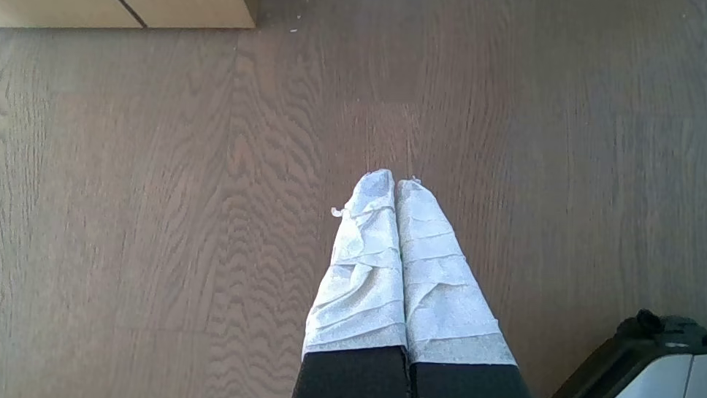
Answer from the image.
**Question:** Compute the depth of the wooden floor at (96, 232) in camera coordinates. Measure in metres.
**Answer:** roughly 0.659 m

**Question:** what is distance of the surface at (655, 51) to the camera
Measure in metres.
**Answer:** roughly 0.704 m

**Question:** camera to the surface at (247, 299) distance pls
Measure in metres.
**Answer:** roughly 0.644 m

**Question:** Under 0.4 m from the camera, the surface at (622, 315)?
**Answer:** nope

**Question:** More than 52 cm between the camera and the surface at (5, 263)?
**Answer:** yep

